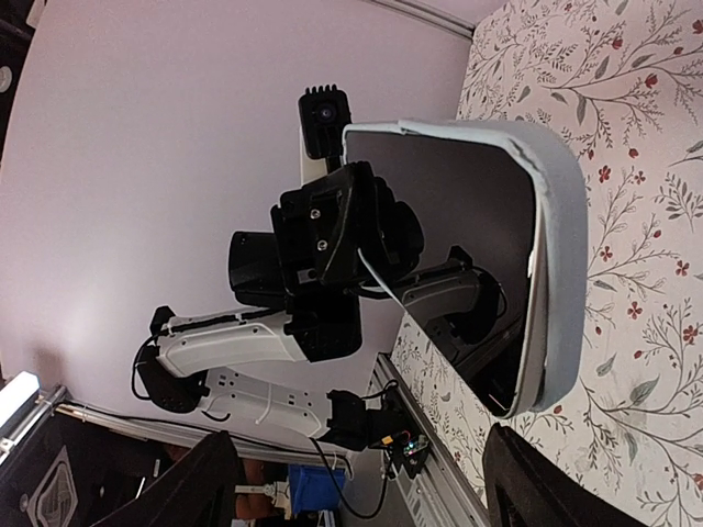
quick q: the point at x=116, y=488 farther from cam than the point at x=203, y=289?
A: No
B: Yes
Answer: B
Is it the point at x=88, y=175 or the point at x=266, y=300 that's closer to the camera?
A: the point at x=88, y=175
B: the point at x=266, y=300
Answer: B
At what distance from the camera does the point at x=374, y=459 appear?
A: 119.4 centimetres
B: 68.0 centimetres
Answer: B
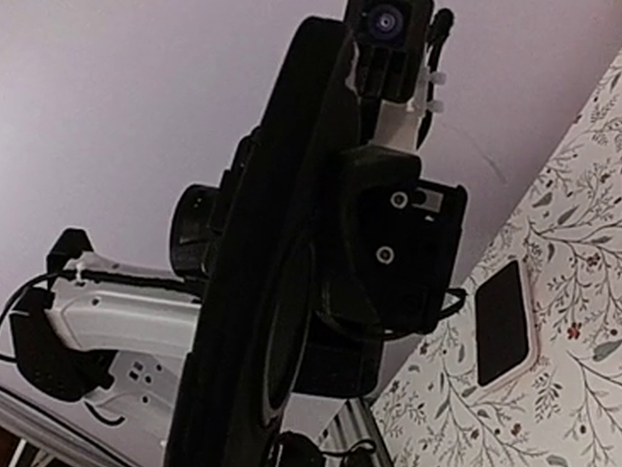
quick q: the point at x=184, y=211 farther from cam than the point at x=405, y=218?
A: Yes
B: No
Answer: A
Is it the point at x=133, y=185 or the point at x=350, y=218 that's closer to the camera?
A: the point at x=350, y=218
B: the point at x=133, y=185
Answer: A
At what distance from the camera does the point at x=342, y=223 appear?
A: 4.3 centimetres
B: 31.2 centimetres
C: 16.2 centimetres
D: 8.4 centimetres
Answer: C
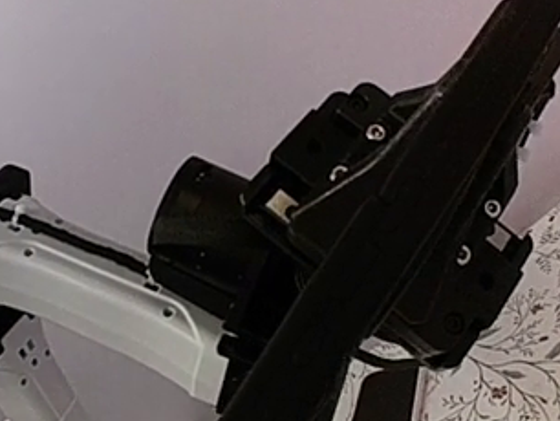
quick q: the point at x=337, y=116 farther from cam than the point at x=377, y=37?
A: No
B: Yes
Answer: A
Is it the point at x=359, y=121 or the point at x=103, y=220 that's closer to the camera?
A: the point at x=359, y=121
B: the point at x=103, y=220
Answer: A
At what distance from the camera does the point at x=372, y=253 appear?
A: 9.4 centimetres
B: 18.1 centimetres
C: 35.1 centimetres
Answer: A
